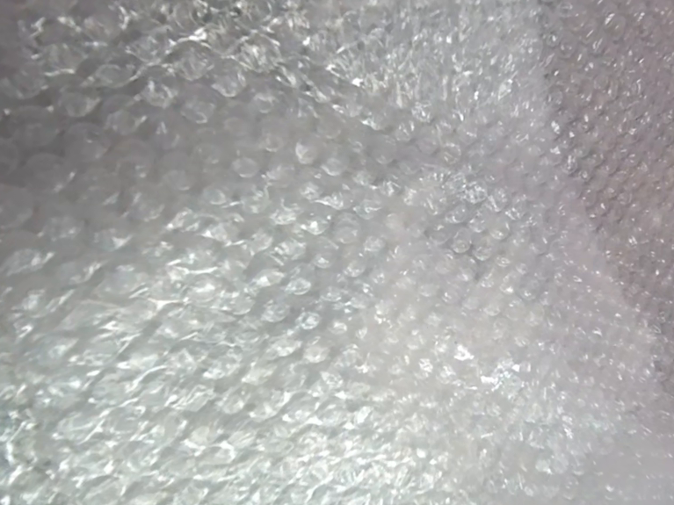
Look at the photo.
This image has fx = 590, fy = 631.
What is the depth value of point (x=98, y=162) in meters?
approx. 0.174 m
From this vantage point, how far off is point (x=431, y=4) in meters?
approx. 0.205 m
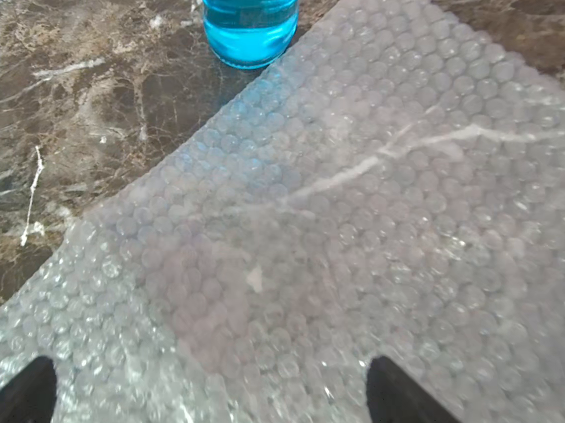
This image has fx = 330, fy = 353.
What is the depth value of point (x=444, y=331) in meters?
approx. 0.180 m
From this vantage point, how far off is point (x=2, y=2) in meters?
approx. 0.186 m
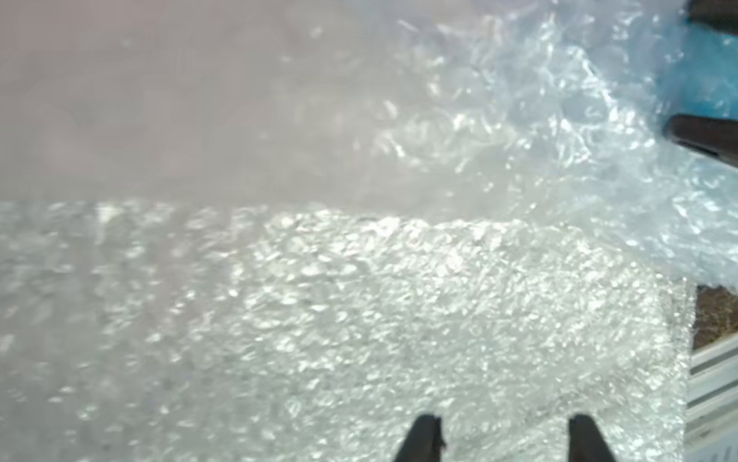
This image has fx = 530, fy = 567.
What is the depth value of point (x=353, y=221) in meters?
approx. 0.178 m
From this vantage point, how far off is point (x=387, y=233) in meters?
approx. 0.183 m
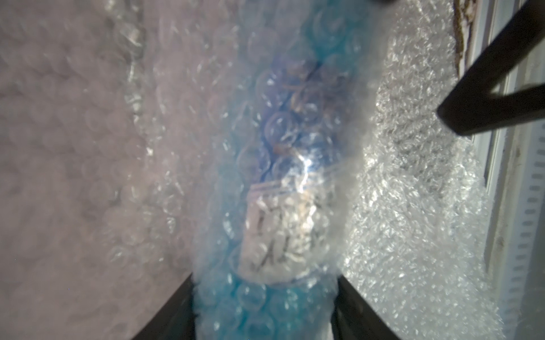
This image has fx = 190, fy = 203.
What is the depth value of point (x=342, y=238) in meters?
approx. 0.131 m
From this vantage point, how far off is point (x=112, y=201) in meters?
approx. 0.094 m
